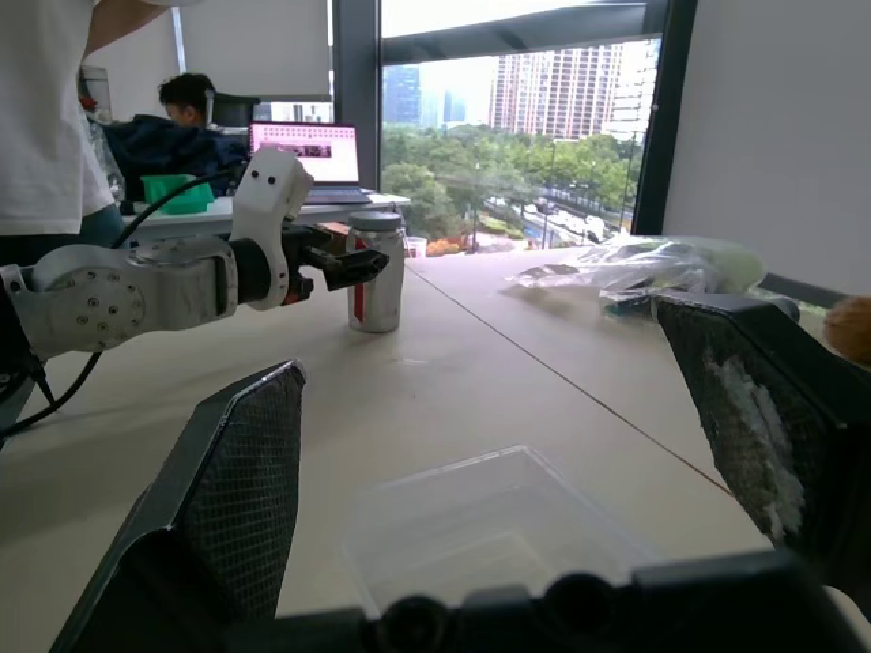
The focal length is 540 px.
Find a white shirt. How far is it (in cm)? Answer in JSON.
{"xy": [52, 180], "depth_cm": 89.9}
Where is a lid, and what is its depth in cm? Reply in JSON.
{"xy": [368, 221], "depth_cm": 46.8}
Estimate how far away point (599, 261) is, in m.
0.620
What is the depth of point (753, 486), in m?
0.073
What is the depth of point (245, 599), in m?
0.068
